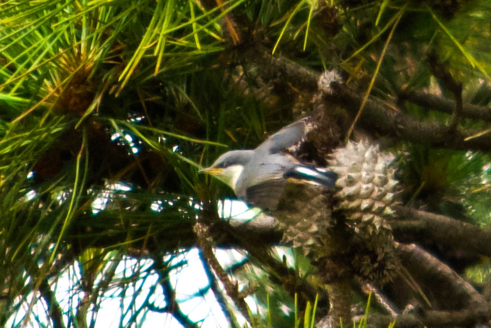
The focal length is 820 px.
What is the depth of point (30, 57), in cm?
62.5
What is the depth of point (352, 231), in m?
0.558
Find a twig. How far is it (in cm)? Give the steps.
Pixel: (219, 269)
Endpoints: (195, 224), (249, 320)
Size in the image = √((249 - 195)² + (320 - 224)²) = 110 px
Physical size ≈ 9.3 cm
Distance from the camera = focal length · physical size / size in the image = 820 · 9.3 / 110 = 69.3 cm
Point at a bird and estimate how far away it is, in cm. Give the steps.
Pixel: (270, 167)
Endpoints: (201, 171), (332, 171)
Size in the image = 332 - 201 = 131 px
Physical size ≈ 9.5 cm
Distance from the camera = focal length · physical size / size in the image = 820 · 9.5 / 131 = 59.5 cm
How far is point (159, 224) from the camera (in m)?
0.737
